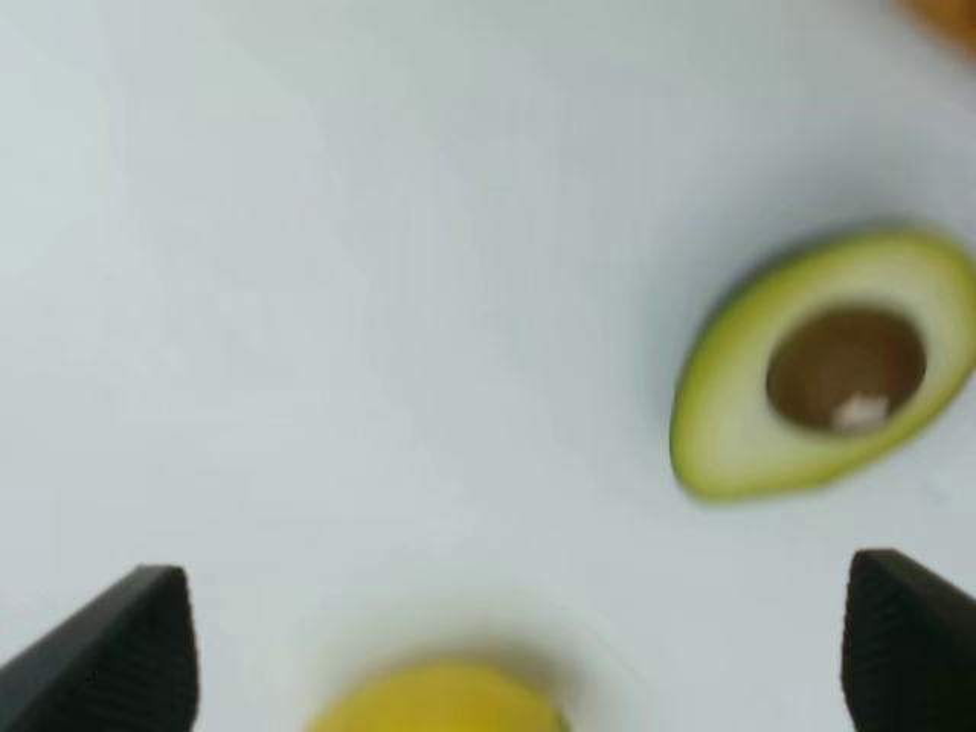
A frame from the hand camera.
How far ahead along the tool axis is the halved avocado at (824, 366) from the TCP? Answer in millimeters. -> 109
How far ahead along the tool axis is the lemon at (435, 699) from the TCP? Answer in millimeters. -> 113
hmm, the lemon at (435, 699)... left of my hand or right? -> left
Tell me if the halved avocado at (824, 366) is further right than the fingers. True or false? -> true
